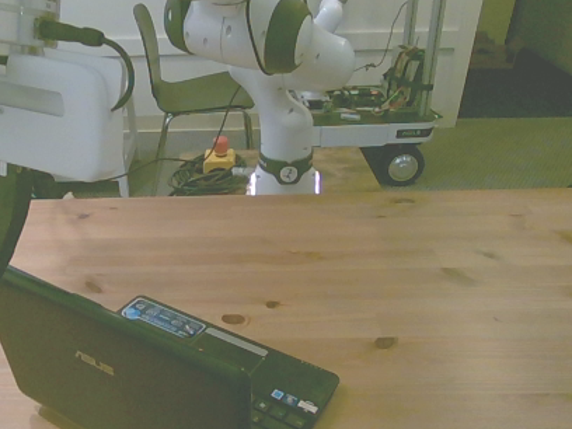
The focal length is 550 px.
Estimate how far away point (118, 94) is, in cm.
35.2
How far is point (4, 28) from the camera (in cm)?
33.8
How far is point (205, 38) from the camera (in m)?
0.761
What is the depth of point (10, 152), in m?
0.373
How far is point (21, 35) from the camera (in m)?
0.345
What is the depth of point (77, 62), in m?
0.340
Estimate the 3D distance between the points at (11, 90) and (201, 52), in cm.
48.1
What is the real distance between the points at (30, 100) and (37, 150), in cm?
3.3
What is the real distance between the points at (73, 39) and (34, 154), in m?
0.079
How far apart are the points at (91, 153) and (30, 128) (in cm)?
4.8
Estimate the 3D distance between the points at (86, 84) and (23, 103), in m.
0.050
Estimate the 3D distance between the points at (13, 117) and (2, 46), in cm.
4.4
